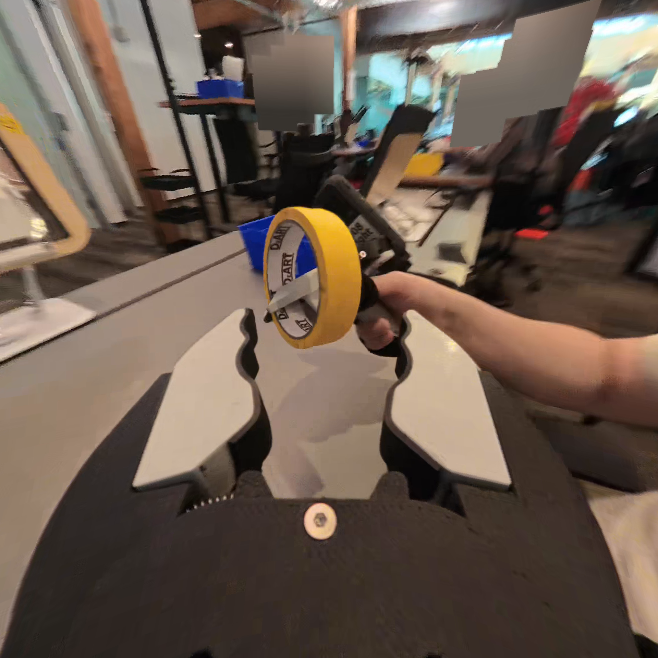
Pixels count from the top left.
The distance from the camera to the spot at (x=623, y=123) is two hundred ninety-four centimetres.
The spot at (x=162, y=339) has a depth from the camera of forty-six centimetres.
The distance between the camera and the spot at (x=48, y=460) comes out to twenty-nine centimetres.
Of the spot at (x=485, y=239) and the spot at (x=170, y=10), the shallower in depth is the spot at (x=485, y=239).
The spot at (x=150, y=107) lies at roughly four hundred nineteen centimetres from the camera.
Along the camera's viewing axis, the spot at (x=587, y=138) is one hundred fifty-seven centimetres out.
